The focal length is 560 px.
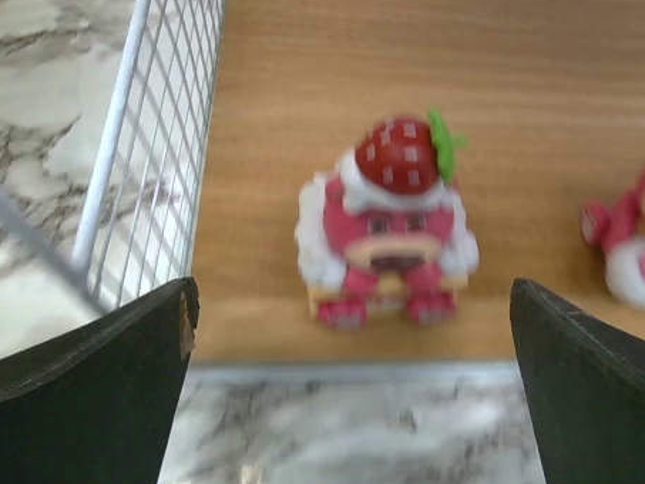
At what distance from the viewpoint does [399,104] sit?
0.222m

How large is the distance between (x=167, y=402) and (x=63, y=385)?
0.147ft

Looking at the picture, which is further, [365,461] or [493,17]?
[493,17]

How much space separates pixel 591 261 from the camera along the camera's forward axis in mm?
191

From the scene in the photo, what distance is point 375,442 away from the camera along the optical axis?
180mm

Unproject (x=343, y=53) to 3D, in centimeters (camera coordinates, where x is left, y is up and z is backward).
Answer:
(-0.9, 8.0, -23.4)

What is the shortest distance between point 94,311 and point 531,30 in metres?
0.214

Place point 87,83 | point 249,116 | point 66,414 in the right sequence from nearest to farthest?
1. point 66,414
2. point 249,116
3. point 87,83

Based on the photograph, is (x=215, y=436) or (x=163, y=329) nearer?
(x=163, y=329)

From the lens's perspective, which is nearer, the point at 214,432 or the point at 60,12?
the point at 214,432

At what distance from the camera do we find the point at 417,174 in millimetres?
129

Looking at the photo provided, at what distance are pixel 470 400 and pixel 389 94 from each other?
0.122m

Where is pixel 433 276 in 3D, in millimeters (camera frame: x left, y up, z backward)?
(-32, -10, -159)

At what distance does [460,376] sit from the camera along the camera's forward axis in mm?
188

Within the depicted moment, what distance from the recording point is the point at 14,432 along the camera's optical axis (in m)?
0.081

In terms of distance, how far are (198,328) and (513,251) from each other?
0.111m

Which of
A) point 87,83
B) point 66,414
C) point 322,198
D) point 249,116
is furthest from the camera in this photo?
point 87,83

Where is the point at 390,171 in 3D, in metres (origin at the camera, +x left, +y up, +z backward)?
(-0.016, 0.017, -0.130)

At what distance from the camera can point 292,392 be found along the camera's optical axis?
0.614 feet

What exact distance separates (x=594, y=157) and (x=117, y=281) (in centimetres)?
18.5

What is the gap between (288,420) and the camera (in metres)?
0.183

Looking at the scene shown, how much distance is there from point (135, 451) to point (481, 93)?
182 millimetres

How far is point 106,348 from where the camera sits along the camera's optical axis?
10.6 centimetres
